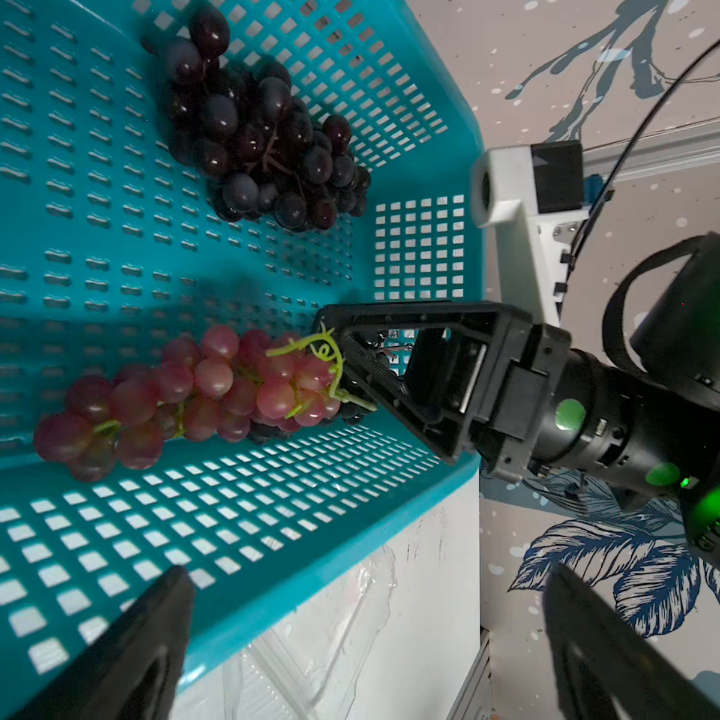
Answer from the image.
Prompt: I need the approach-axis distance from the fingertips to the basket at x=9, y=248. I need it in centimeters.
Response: 9.6cm

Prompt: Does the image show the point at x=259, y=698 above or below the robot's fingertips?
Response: below

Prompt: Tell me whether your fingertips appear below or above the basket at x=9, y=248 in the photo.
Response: below

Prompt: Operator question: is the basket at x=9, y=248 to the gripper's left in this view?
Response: yes

